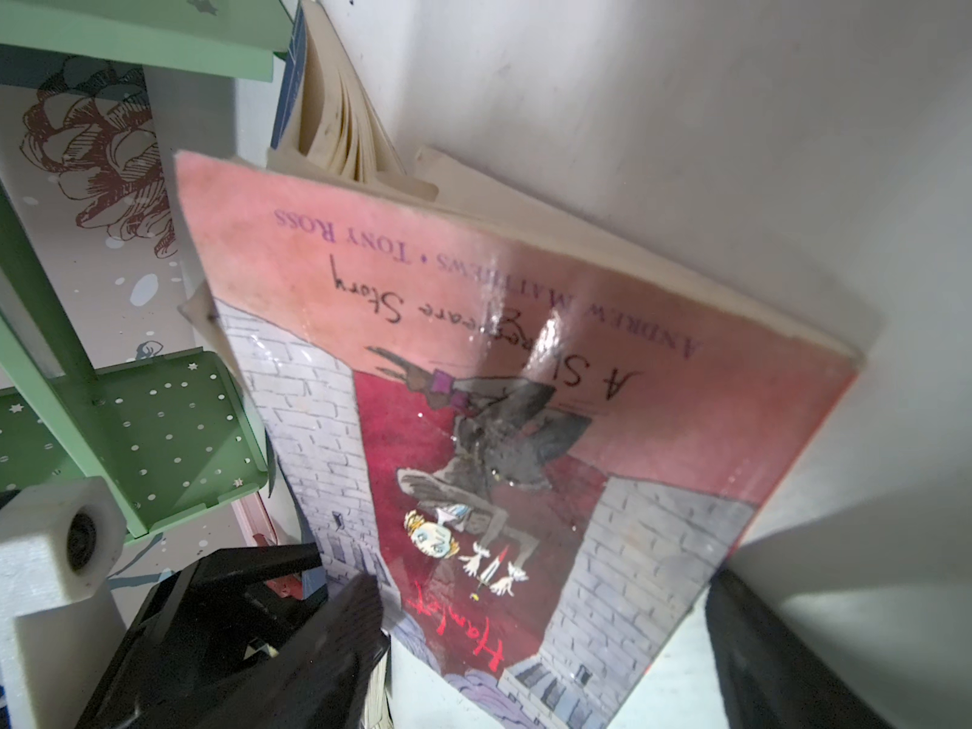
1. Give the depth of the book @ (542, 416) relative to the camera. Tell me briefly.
Maybe 0.090 m.
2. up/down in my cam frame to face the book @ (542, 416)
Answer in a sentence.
I'd say up.
